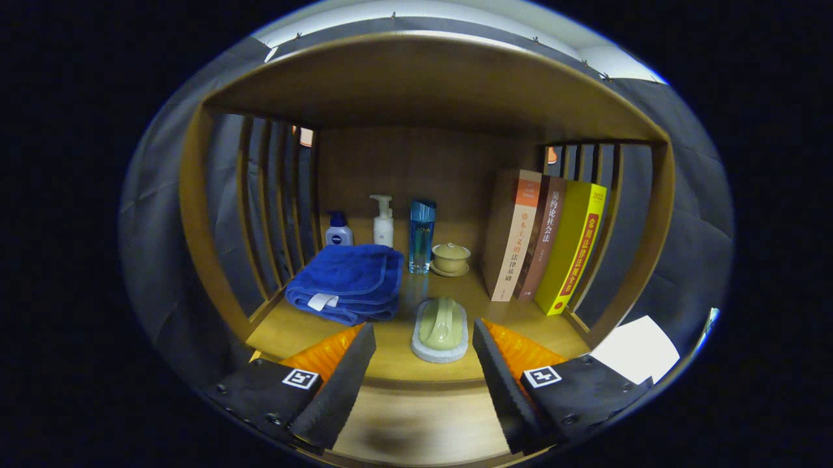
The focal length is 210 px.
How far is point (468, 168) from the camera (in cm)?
44.9
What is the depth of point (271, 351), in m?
0.207
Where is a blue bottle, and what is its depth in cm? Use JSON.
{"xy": [422, 236], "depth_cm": 44.7}
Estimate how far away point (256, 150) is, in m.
0.215
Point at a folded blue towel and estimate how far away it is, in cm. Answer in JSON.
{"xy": [348, 283], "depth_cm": 31.4}
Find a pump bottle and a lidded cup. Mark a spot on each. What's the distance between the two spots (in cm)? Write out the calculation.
Pump bottle: at (383, 221), depth: about 45.3 cm
Lidded cup: at (450, 258), depth: about 43.5 cm
Difference in the image plane: about 16.8 cm
Depth difference = 45.3 - 43.5 = 1.8 cm
Total distance = sqrt(difference in the image plane^2 + depth difference^2) = sqrt(16.8^2 + 1.8^2) = 16.9 cm
